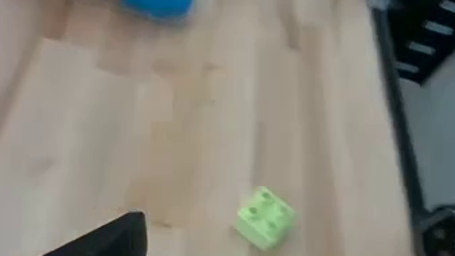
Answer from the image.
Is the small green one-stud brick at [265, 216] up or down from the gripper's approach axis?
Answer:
Down.
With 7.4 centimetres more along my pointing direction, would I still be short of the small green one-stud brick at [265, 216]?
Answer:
Yes.
